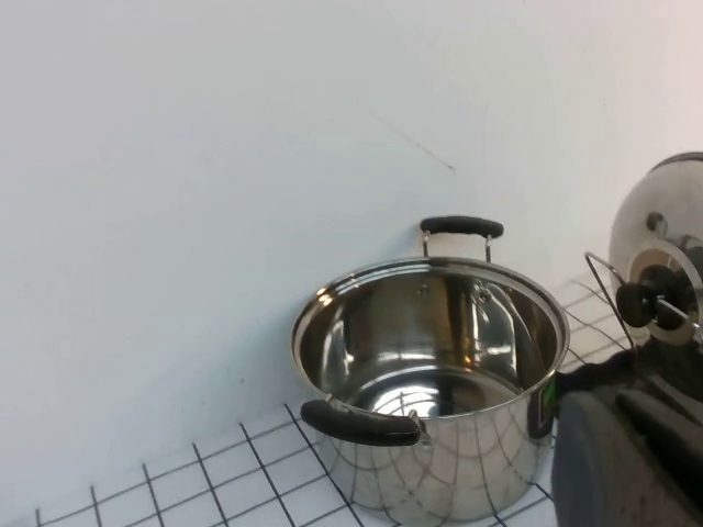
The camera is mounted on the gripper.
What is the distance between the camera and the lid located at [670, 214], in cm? 55 cm
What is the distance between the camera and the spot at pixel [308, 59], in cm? 56 cm
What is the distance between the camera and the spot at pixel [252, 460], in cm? 64 cm
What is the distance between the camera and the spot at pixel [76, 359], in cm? 58 cm
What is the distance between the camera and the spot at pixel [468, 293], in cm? 66 cm
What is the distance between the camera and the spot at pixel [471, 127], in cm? 66 cm
